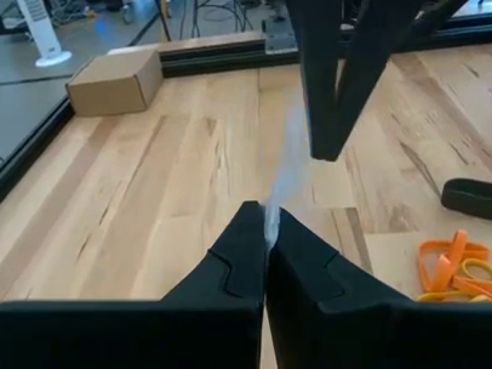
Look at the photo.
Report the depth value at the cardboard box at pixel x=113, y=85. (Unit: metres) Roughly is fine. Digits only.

0.52

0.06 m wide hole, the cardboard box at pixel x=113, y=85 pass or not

No

